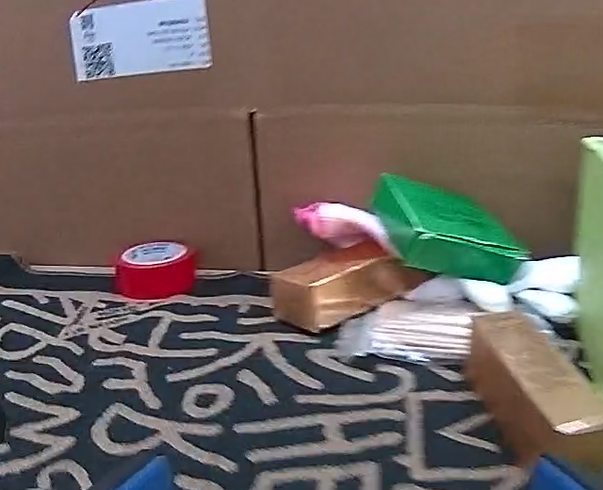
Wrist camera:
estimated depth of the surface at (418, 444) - 25 cm
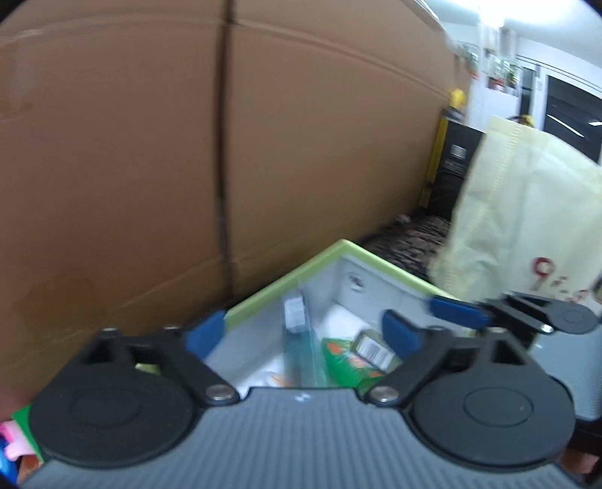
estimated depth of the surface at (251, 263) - 30 cm
